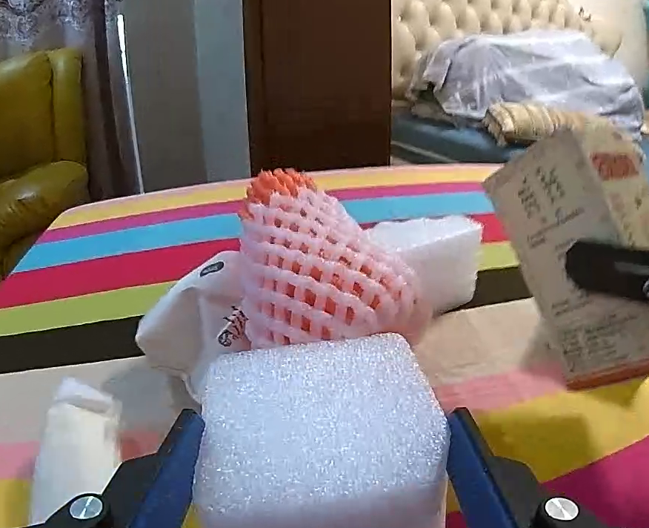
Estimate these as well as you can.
Input: how far away is the surface at (580, 70) from the camera in this shot
Give it in centimeters. Reply in plain English.
Output: Seen from the camera, the surface at (580, 70) lies at a depth of 172.2 centimeters.
Input: Give me the depth of the surface at (50, 197). Give it in centimeters. Reply in plain English.
Output: The distance from the camera to the surface at (50, 197) is 85.6 centimeters.
Input: Which lies at the greater depth: the surface at (496, 337) or the surface at (597, 307)? Reply in plain English.
Output: Between the surface at (496, 337) and the surface at (597, 307), the one lying at greater depth is the surface at (496, 337).
Input: What distance is the surface at (460, 454) from the camera at, in centimeters? Reply in plain English.
Output: The distance between the lens and the surface at (460, 454) is 10.0 centimeters.
Input: How far apart are the surface at (178, 443) and the surface at (496, 337) in real space, point to point, in centimeters? Reply in plain English.
Output: Taking depth into account, the surface at (178, 443) and the surface at (496, 337) are 20.0 centimeters apart.
Input: Of the surface at (593, 158) and the surface at (178, 443), which is a longer way from the camera? Reply in plain English.
Output: Out of the surface at (593, 158) and the surface at (178, 443), the one further from the camera is the surface at (593, 158).
Input: dist the surface at (50, 197) to the surface at (593, 158), in centimeters? Reply in plain English.
Output: The distance of the surface at (50, 197) from the surface at (593, 158) is about 99.9 centimeters.
